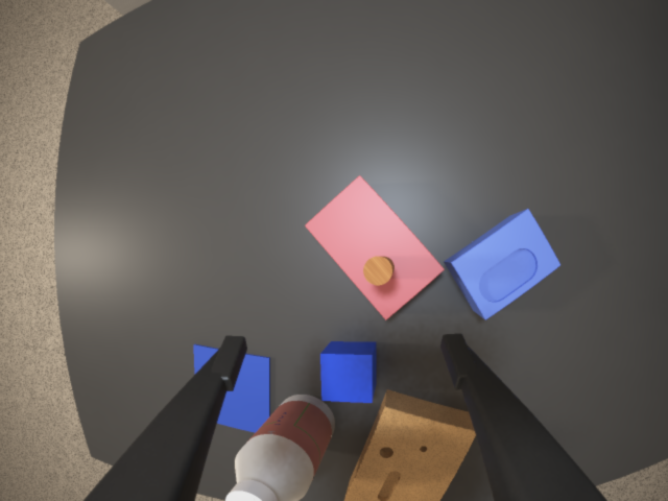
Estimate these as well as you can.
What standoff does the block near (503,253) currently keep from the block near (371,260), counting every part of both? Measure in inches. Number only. 0.2
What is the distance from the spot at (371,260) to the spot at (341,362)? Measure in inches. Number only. 3.8
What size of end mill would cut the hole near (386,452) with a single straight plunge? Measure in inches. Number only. 0.4
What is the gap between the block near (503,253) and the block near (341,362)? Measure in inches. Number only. 3.3
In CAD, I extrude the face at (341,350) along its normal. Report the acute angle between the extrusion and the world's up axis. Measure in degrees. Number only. 89
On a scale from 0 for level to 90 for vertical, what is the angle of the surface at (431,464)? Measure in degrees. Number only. 0
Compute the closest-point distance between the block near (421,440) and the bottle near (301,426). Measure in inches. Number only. 1.2
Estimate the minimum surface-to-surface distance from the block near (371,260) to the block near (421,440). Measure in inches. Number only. 2.7
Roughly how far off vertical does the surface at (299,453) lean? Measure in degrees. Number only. 1
